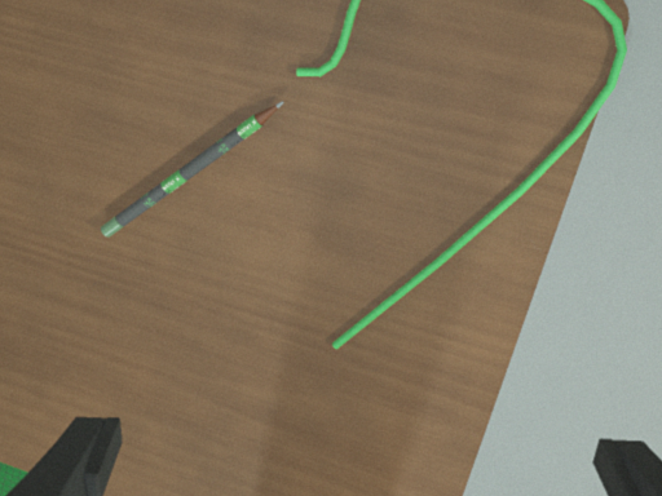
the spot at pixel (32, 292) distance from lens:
490mm.
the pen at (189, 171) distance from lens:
437mm.
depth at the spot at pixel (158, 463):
504mm.
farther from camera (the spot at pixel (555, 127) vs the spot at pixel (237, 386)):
The spot at pixel (237, 386).
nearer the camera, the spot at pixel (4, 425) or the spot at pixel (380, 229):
The spot at pixel (380, 229).
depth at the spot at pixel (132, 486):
513mm.
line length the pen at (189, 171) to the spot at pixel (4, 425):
245mm.
